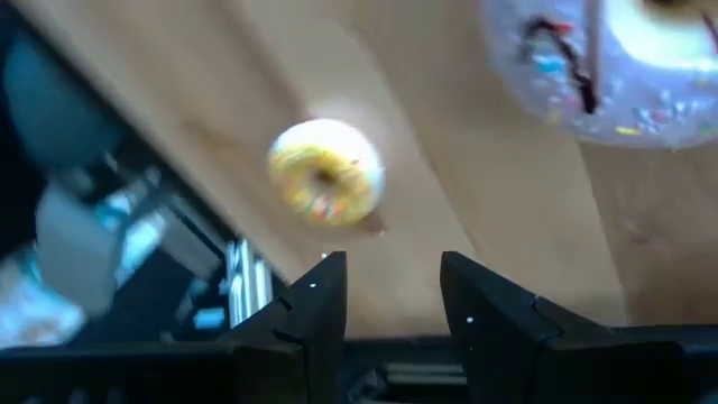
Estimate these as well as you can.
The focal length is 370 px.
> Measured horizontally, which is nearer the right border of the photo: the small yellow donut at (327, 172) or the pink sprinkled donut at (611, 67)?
the pink sprinkled donut
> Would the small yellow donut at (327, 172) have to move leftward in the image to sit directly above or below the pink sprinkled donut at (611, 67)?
no
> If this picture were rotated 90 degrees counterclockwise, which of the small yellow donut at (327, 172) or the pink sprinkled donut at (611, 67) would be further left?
the pink sprinkled donut
